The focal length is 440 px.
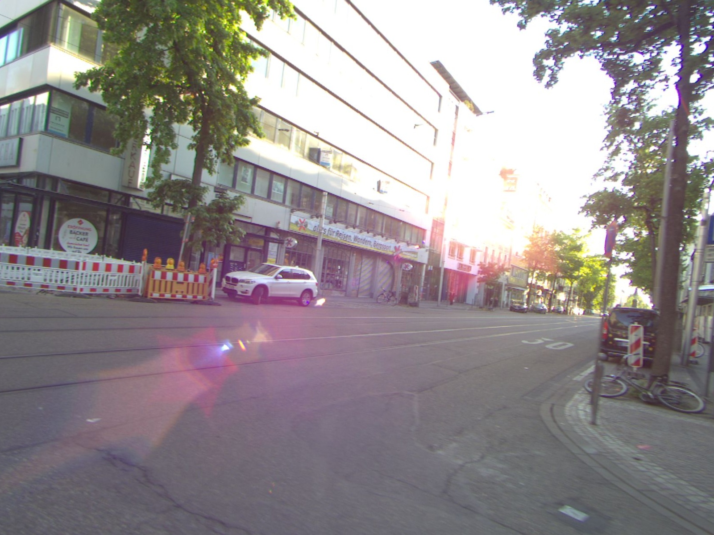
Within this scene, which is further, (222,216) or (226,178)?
(226,178)

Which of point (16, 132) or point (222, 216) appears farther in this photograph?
point (16, 132)

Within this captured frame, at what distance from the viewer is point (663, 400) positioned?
24.7 feet

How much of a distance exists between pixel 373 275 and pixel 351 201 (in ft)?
23.1

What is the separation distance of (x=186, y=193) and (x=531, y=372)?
1381 cm

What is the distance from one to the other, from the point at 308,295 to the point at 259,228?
23.1 feet

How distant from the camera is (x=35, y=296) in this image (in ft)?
40.5

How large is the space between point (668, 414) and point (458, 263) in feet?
140

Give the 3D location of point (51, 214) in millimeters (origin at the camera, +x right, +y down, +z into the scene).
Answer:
(-11418, -1907, 16669)

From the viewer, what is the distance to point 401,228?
1546 inches

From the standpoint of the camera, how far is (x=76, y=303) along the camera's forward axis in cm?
1168

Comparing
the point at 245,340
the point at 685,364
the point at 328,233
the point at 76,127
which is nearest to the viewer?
the point at 245,340

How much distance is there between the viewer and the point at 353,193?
31532 millimetres

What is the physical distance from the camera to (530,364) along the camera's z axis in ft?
36.4

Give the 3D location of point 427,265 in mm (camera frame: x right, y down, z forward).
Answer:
(7233, -224, 45148)

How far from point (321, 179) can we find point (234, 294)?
41.1 ft

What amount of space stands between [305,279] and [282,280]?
4.76ft

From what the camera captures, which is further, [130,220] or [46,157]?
[130,220]

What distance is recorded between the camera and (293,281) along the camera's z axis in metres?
20.1

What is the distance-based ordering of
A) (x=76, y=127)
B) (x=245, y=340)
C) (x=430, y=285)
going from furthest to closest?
(x=430, y=285)
(x=76, y=127)
(x=245, y=340)

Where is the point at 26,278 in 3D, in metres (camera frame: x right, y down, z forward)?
(-10.76, 0.34, 14.46)

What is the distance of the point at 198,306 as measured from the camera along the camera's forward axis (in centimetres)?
1474

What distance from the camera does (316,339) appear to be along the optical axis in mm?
10452
